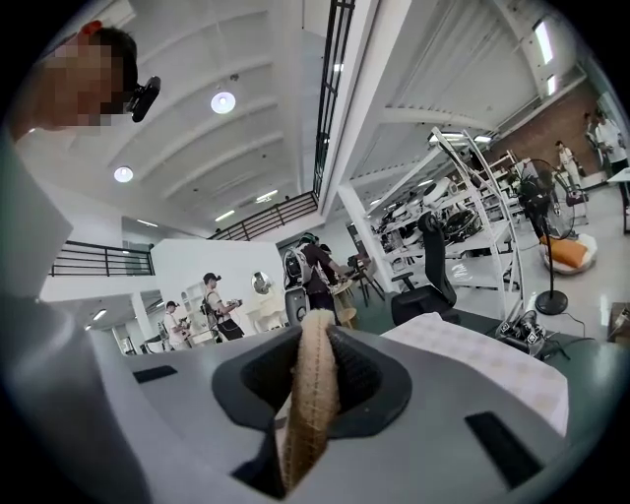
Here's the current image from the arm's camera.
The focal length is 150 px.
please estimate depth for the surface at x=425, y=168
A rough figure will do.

1.23 m

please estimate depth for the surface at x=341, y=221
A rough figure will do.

6.16 m

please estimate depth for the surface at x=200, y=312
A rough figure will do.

3.02 m

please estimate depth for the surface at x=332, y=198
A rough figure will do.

3.43 m

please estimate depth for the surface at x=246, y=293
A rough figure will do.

3.32 m

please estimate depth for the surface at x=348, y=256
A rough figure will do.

5.98 m

